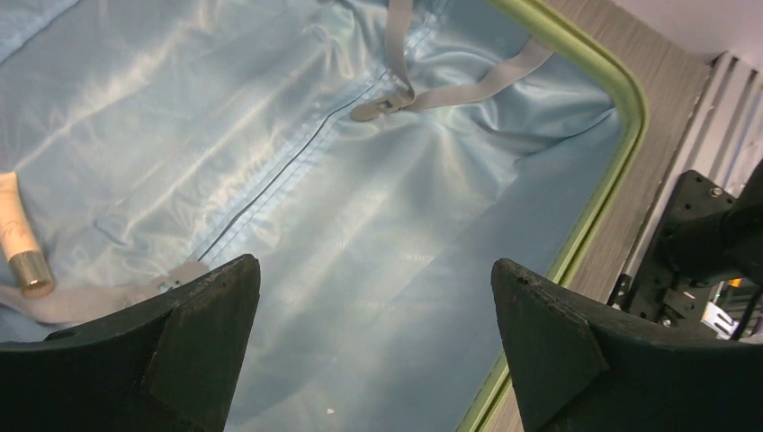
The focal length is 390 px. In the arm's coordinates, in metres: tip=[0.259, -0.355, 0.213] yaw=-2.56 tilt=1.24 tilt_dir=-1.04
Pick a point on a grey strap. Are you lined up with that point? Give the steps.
Grey strap: at (77, 305)
Where the gripper would land, going straight down: (343, 319)
Error right in the image ≈ -0.190 m
Error up in the image ≈ 0.002 m
Image right, in the arm's axes = (cos(yaw), sin(yaw)) = (cos(-2.56), sin(-2.56)) = (-0.836, -0.549)
Image up, in the arm's axes = (-sin(yaw), cos(yaw)) = (0.549, -0.836)
Move = error right × image right + error up × image up = -0.190 × (-0.836, -0.549) + 0.002 × (0.549, -0.836) = (0.160, 0.103) m
New position = tip + move = (0.259, -0.355) + (0.160, 0.103) = (0.419, -0.252) m
Length of the move = √(0.160² + 0.103²) = 0.190 m
Lined up (within 0.02 m)? 0.190 ≥ 0.02, so no
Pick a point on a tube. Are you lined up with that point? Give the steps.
Tube: at (20, 245)
Where the gripper would land, going straight down: (343, 319)
Error right in the image ≈ -0.230 m
Error up in the image ≈ 0.041 m
Image right, in the arm's axes = (cos(yaw), sin(yaw)) = (cos(-2.56), sin(-2.56)) = (-0.836, -0.549)
Image up, in the arm's axes = (-sin(yaw), cos(yaw)) = (0.549, -0.836)
Move = error right × image right + error up × image up = -0.230 × (-0.836, -0.549) + 0.041 × (0.549, -0.836) = (0.215, 0.092) m
New position = tip + move = (0.259, -0.355) + (0.215, 0.092) = (0.474, -0.263) m
Length of the move = √(0.215² + 0.092²) = 0.234 m
Lined up (within 0.02 m)? 0.234 ≥ 0.02, so no
